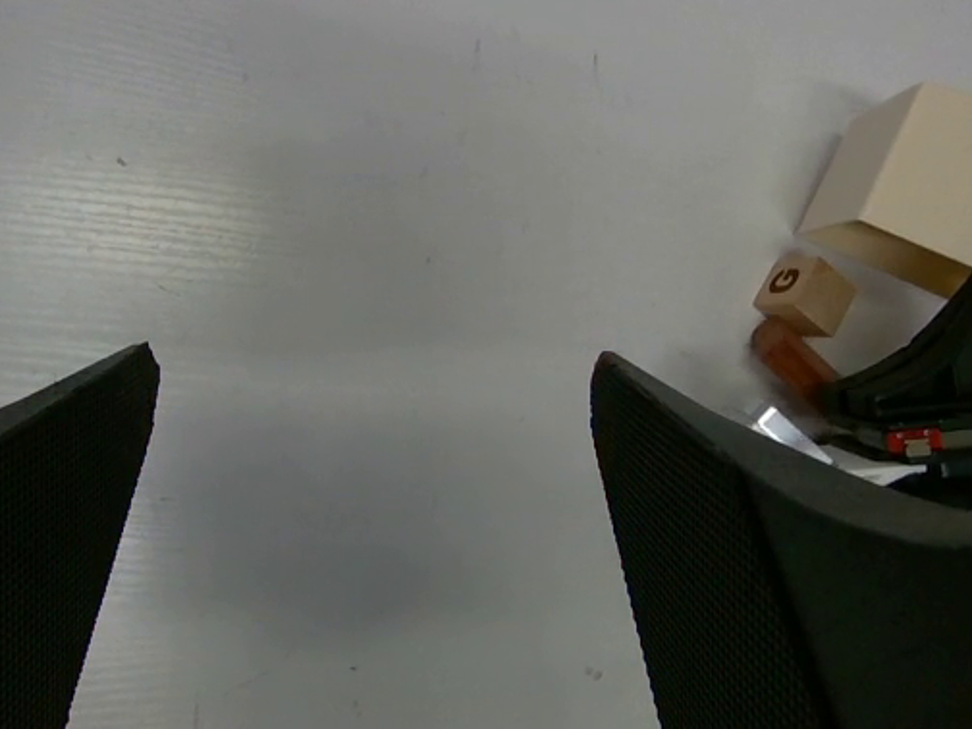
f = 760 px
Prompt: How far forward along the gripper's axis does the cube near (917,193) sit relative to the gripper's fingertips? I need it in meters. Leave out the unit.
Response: 0.162

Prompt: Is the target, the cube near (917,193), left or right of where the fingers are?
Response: right

